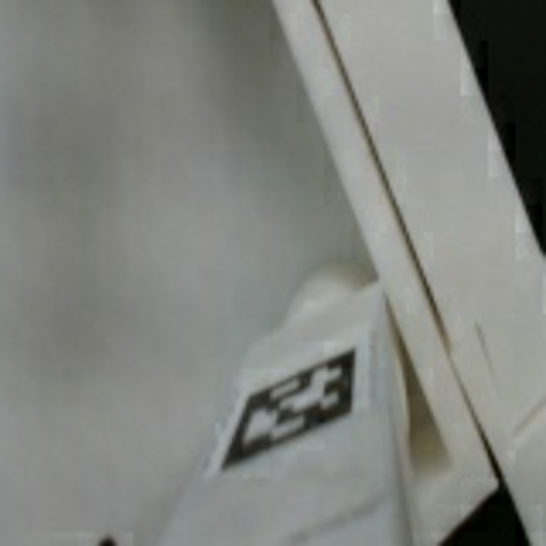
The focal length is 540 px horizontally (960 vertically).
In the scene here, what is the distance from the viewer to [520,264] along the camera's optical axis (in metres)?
0.108

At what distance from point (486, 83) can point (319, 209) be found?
0.147 feet

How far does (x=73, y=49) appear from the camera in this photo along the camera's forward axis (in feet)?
0.486

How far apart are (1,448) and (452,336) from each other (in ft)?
0.431

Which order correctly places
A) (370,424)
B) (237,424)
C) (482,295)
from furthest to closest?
(482,295), (237,424), (370,424)

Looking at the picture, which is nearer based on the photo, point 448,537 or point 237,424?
point 237,424

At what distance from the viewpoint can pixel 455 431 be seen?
0.376 feet

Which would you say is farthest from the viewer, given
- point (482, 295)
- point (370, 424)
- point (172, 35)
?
point (172, 35)

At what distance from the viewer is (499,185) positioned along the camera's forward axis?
0.353ft

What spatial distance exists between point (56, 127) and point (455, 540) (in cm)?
12.6

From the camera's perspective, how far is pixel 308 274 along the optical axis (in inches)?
5.64

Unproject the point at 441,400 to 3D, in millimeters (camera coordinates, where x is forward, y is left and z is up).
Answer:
(115, -37, -16)

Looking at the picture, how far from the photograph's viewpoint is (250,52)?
0.140 metres

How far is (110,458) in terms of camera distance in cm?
15.9

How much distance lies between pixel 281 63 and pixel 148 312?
2.11 inches

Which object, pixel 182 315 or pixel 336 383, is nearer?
pixel 336 383

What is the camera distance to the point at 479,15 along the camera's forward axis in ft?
0.428

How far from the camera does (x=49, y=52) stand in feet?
0.490

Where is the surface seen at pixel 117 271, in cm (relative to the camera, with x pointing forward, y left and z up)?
(15.3, 4.3, 0.0)

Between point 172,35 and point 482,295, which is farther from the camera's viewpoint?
point 172,35

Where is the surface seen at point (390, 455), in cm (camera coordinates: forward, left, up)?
(6.1, -1.3, -1.2)

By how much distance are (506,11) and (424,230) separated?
0.043 m

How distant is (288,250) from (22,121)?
0.248ft
